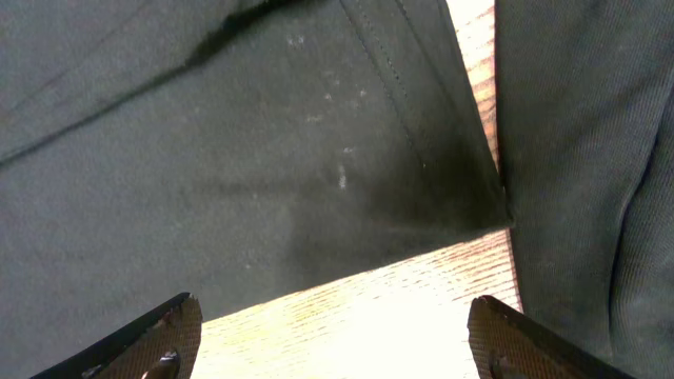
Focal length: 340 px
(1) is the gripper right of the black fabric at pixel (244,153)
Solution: yep
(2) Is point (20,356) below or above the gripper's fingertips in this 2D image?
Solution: Below.
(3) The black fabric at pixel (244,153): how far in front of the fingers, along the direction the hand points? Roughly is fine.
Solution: Approx. 8 cm.
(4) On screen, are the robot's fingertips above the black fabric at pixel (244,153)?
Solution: Nope.
